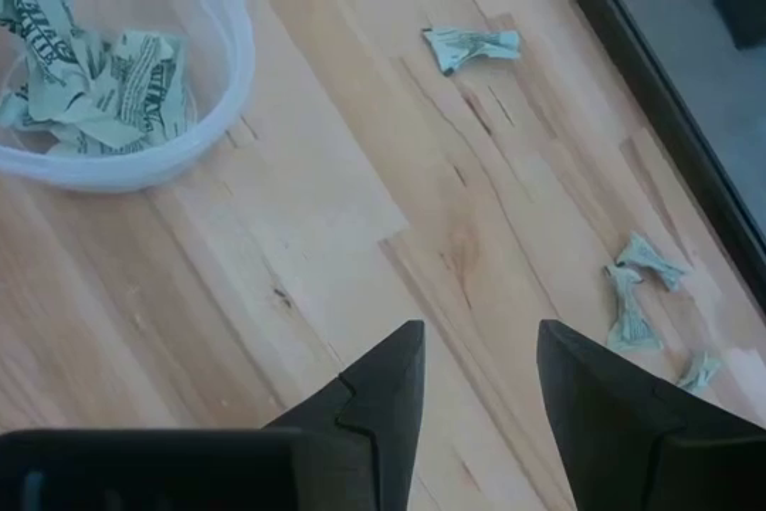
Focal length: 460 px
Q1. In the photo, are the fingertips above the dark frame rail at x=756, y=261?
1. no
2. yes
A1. 1

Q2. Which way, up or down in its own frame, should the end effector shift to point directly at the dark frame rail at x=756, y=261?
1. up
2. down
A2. 2

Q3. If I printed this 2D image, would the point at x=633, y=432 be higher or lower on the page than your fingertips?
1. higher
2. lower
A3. 2

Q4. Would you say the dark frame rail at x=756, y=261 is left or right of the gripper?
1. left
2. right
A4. 2

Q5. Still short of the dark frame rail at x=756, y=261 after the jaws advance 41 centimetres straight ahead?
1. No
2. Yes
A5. 1

